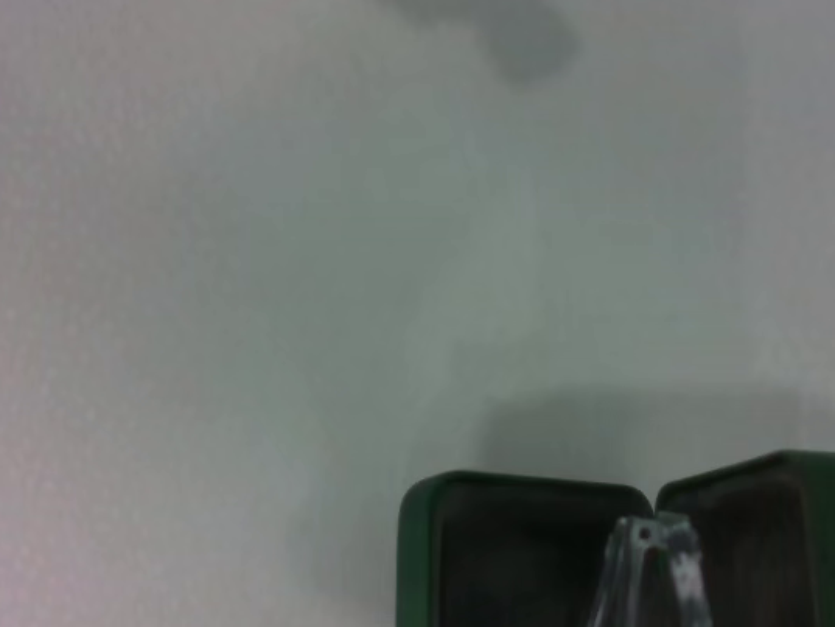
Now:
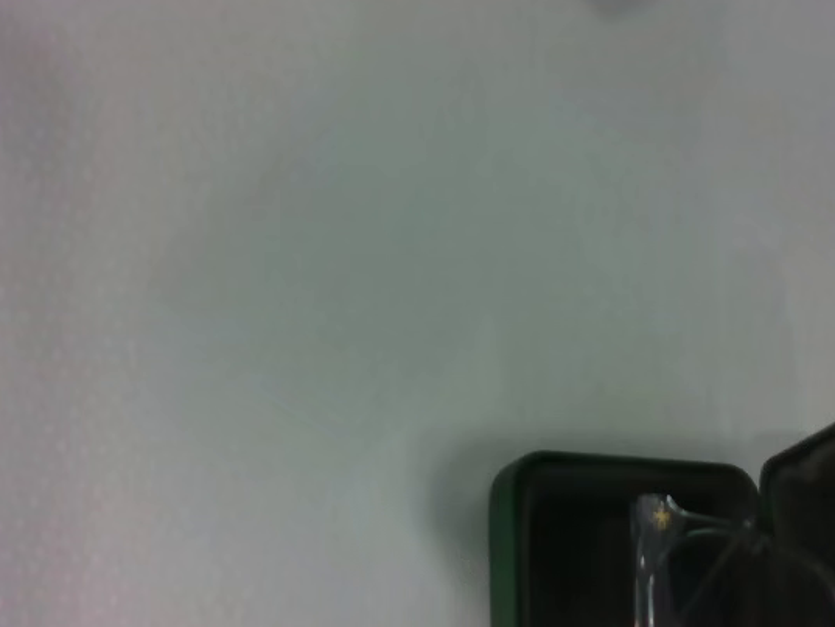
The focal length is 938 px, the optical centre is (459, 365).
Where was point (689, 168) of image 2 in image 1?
[608, 187]
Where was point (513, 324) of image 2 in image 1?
[419, 347]
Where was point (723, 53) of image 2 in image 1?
[651, 67]
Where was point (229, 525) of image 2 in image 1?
[122, 548]
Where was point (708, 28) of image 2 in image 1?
[636, 41]
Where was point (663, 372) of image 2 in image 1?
[568, 394]
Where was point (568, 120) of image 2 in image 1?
[485, 139]
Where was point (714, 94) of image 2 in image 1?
[639, 109]
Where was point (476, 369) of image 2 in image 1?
[378, 392]
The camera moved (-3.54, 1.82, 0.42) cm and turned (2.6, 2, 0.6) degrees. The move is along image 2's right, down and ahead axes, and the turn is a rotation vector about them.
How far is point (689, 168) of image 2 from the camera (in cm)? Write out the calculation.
In image 1: (608, 187)
Lens distortion: small
Corrected for the turn = (608, 187) rotated by (-2.6, -2, -0.6) degrees = (572, 230)
Disparity in x = 572 - 689 = -117 px
Pixels from centre = 572 - 459 = 113 px
Depth = (focal length * move right - pixels from centre * move ahead) / disparity = (938 * (-3.54) - 113 * 0.42) / (-117) = (-3320.52 - 47.46) / (-117) = -3367.98 / (-117) = 28.8 cm
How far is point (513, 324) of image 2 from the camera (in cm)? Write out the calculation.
In image 1: (419, 347)
Lens distortion: small
Corrected for the turn = (419, 347) rotated by (-2.6, -2, -0.6) degrees = (386, 390)
Disparity in x = 386 - 513 = -127 px
Pixels from centre = 386 - 459 = -73 px
Depth = (focal length * move right - pixels from centre * move ahead) / disparity = (938 * (-3.54) - (-73) * 0.42) / (-127) = (-3320.52 - (-30.66)) / (-127) = -3289.86 / (-127) = 25.9 cm
